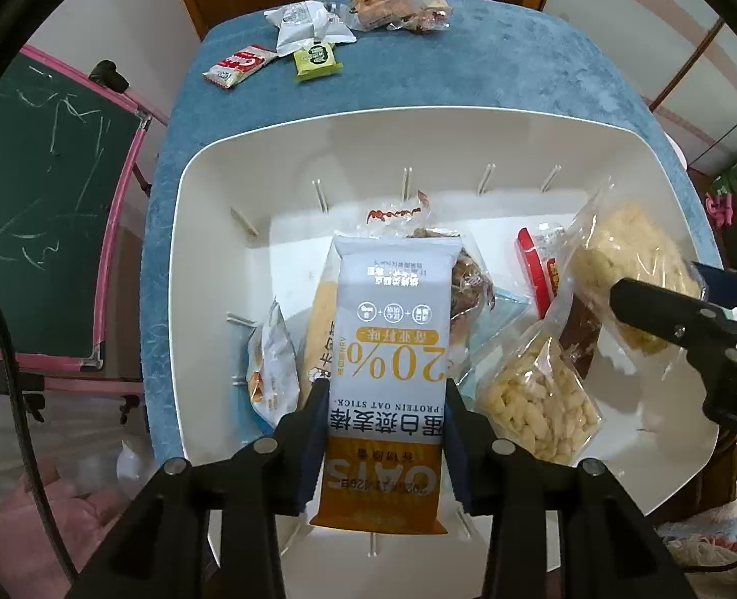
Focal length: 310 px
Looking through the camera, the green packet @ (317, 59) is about 25 centimeters away.
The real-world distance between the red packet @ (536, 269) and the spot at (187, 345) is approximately 22 centimeters.
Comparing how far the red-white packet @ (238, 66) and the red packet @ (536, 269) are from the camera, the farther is the red-white packet.
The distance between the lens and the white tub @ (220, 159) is 15 centimeters.
